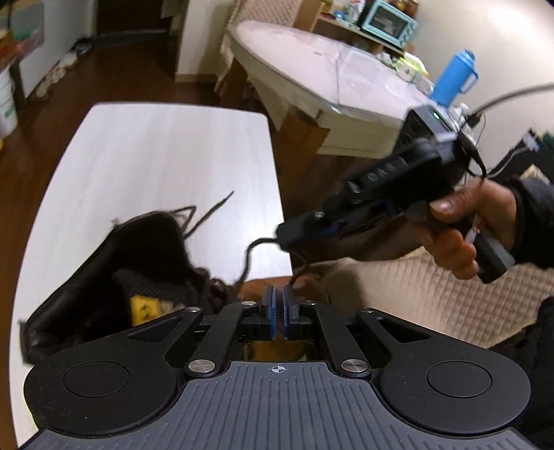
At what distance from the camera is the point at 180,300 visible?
0.501ft

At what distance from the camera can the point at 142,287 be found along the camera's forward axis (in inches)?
5.07

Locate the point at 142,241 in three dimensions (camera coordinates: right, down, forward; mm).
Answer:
(-75, 7, 132)

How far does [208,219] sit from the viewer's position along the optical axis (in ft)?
1.17

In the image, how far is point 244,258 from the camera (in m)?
0.34

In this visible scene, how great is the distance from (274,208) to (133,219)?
0.941 ft

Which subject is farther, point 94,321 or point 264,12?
point 264,12

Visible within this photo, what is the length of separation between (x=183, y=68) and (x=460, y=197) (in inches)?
77.62

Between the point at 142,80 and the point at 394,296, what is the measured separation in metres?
2.04

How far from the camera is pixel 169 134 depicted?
1.388 ft

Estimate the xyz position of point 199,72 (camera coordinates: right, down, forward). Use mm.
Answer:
(-578, -1157, 1616)

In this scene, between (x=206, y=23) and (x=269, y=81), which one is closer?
(x=269, y=81)

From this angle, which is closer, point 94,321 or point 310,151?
point 94,321

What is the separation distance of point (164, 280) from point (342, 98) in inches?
21.37

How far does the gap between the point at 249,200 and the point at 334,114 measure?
27.5 cm

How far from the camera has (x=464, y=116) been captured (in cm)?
83.8

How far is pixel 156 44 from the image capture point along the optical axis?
1.95 metres

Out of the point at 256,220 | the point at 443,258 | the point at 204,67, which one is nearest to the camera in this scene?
the point at 443,258

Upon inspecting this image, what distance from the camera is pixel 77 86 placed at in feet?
4.28

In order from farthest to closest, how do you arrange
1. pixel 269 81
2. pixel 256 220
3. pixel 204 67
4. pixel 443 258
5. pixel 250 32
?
pixel 204 67, pixel 250 32, pixel 269 81, pixel 256 220, pixel 443 258

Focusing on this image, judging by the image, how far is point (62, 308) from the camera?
0.11m

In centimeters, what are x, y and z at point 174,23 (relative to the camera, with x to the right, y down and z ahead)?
(-112.4, -223.6, 200.5)

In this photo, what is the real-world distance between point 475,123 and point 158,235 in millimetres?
1236
